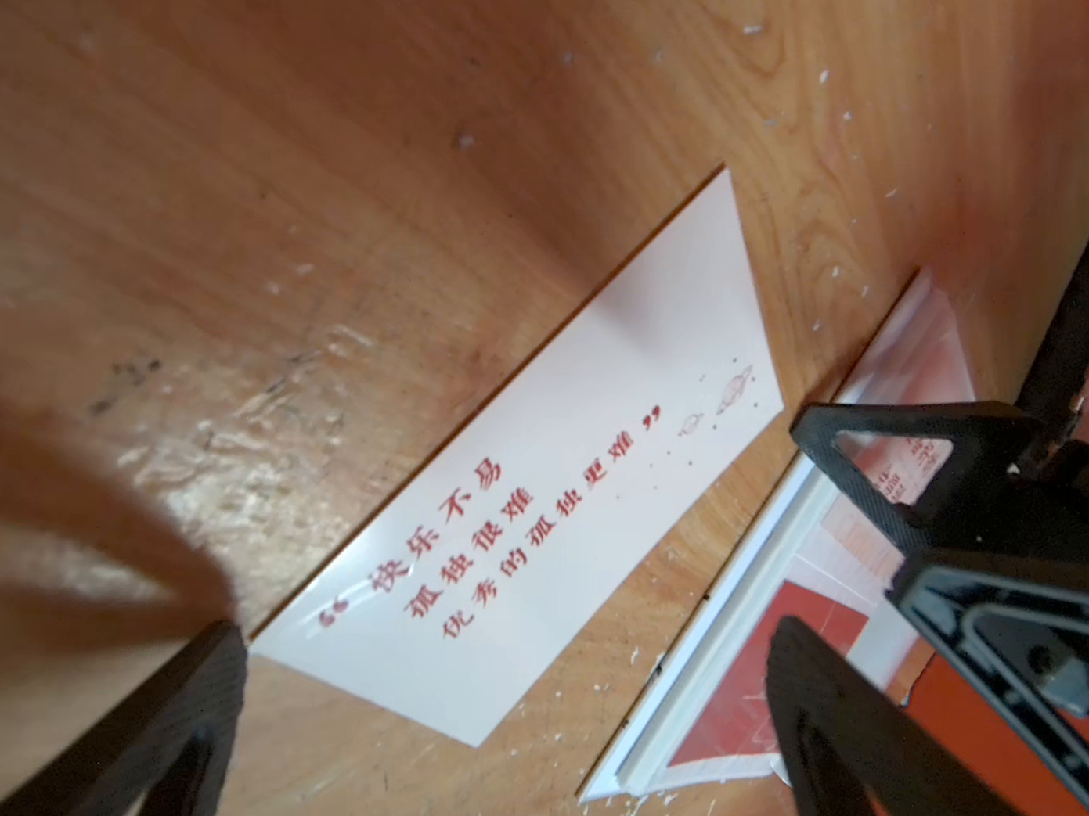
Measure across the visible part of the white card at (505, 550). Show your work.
Physical size ≈ 14.1 cm
Edge pixels: (361, 696), (756, 296)
Apparent size = √((756 − 361)² + (696 − 296)²) = 562 px
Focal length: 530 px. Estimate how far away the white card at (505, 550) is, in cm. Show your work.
Depth = focal length × physical size ÷ apparent size = 530 × 14.1 ÷ 562 = 13.3 cm
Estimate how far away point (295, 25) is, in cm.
6.9
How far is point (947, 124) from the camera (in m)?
0.175
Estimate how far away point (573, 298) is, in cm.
11.3
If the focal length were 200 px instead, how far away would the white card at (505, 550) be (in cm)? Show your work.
Depth = focal length × physical size ÷ apparent size = 200 × 14.1 ÷ 562 = 5.0 cm
